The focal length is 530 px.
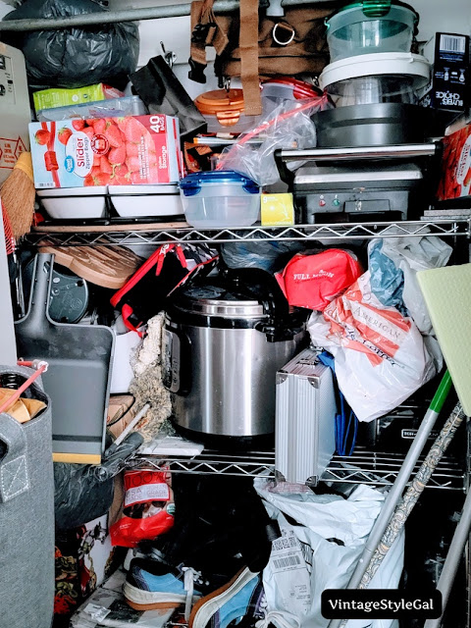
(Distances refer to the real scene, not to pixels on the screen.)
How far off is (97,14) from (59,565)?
155 centimetres

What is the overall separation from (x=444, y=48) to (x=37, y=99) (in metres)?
1.14

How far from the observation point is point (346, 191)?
1.28 metres

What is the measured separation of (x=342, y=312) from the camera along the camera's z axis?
51.6 inches

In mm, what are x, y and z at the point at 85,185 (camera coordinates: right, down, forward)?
(-387, -331, 1383)

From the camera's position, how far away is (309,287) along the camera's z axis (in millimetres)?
1347

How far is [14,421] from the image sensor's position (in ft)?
2.70

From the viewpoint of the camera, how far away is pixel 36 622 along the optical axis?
0.93 m

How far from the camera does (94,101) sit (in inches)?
59.9

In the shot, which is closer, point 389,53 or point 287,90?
point 389,53

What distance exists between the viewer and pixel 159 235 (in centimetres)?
139

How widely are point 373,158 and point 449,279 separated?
0.36m

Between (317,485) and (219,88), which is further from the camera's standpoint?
(219,88)

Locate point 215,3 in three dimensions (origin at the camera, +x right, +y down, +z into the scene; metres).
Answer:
(-0.05, -0.81, 1.39)

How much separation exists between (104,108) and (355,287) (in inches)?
33.0

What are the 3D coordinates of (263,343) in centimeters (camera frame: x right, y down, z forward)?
(7, 8, 138)

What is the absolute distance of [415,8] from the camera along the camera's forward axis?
5.13ft

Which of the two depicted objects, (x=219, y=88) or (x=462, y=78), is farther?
(x=219, y=88)

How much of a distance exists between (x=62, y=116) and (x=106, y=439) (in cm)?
92

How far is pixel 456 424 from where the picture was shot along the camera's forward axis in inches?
47.1

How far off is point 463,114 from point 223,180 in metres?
0.72
